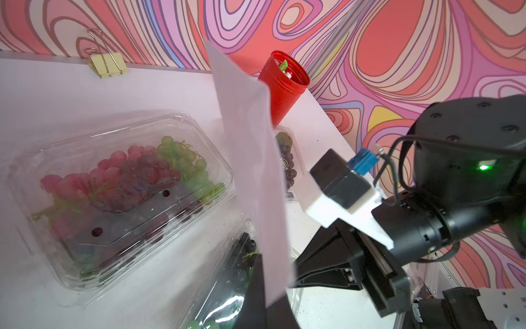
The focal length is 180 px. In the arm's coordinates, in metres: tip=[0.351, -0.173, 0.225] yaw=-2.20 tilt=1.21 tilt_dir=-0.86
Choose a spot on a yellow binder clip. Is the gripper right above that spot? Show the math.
Yellow binder clip: pixel (108, 66)
Spot straight below the gripper: (180, 298)
Offset right in the image ≈ -0.221 m
Offset up in the image ≈ 0.324 m
Image right, in the arm's axes = (cos(yaw), sin(yaw)) = (cos(-2.20), sin(-2.20)) = (-0.589, -0.808)
Image up, in the arm's axes = (-sin(yaw), cos(yaw)) = (0.808, -0.589)
Move = offset right × image right + offset up × image up = -0.221 × (-0.589, -0.808) + 0.324 × (0.808, -0.589) = (0.392, -0.012) m
New position = tip + move = (0.351, -0.173) + (0.392, -0.012) = (0.743, -0.185) m
Length of the move = √(0.392² + (-0.012)²) = 0.392 m
Lined up (within 0.02 m)? 0.392 ≥ 0.02, so no
